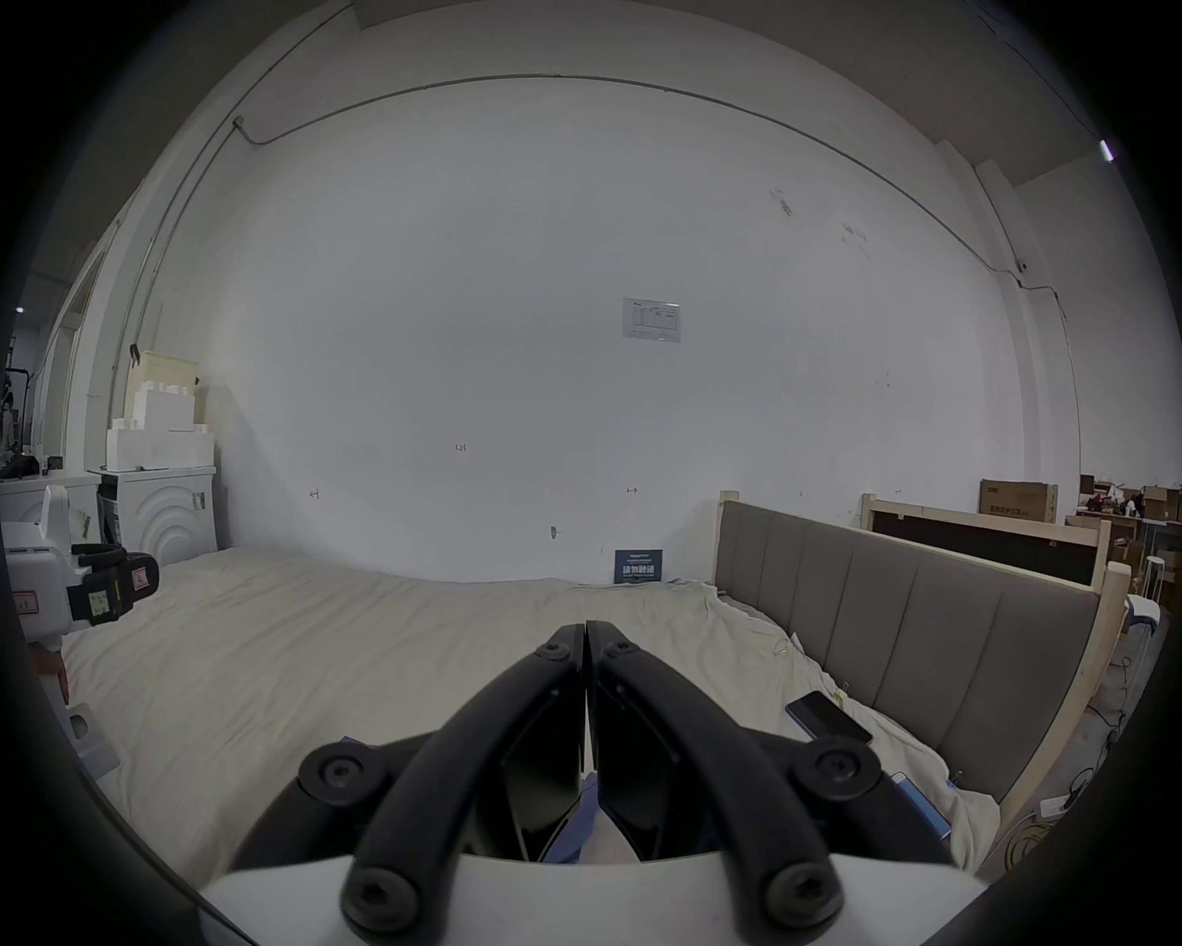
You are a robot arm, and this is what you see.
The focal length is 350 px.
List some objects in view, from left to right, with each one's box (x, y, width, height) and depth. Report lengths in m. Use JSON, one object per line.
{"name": "dark blue sign", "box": [614, 549, 48, 35], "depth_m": 1.243}
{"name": "white paper notice", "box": [623, 298, 58, 44], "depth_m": 1.219}
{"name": "black smartphone", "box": [785, 691, 87, 53], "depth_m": 0.423}

